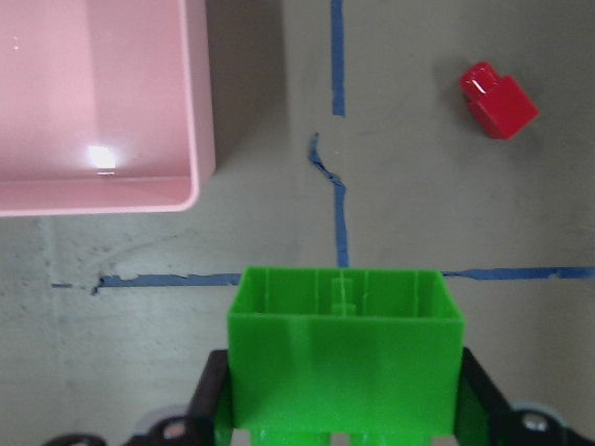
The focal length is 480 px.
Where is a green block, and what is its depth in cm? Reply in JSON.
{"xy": [353, 351], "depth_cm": 13.3}
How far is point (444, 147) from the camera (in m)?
0.395
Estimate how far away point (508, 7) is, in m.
0.378
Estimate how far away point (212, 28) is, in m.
0.383
